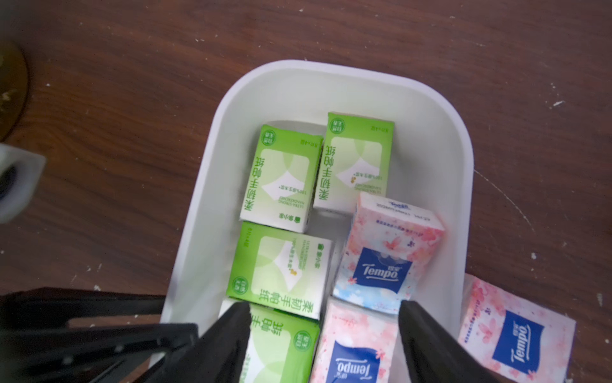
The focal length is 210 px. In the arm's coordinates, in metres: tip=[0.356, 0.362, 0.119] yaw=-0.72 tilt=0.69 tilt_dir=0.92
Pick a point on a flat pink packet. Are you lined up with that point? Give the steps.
Flat pink packet: pixel (354, 345)
Where the gripper would land, going straight down: (323, 288)
Error right in the image ≈ 0.020 m
Error up in the image ≈ -0.034 m
Image right, in the arm's axes = (cos(yaw), sin(yaw)) = (cos(-0.72), sin(-0.72)) = (0.752, -0.659)
Image up, in the arm's axes = (-sin(yaw), cos(yaw)) = (0.659, 0.752)
Move = error right × image right + error up × image up = 0.020 × (0.752, -0.659) + (-0.034) × (0.659, 0.752) = (-0.007, -0.039) m
Target = tip + move = (0.356, 0.362) + (-0.007, -0.039) = (0.349, 0.323) m
Length of the move = √((-0.007)² + (-0.039)²) = 0.040 m
Lined up (within 0.02 m)? 0.040 ≥ 0.02, so no
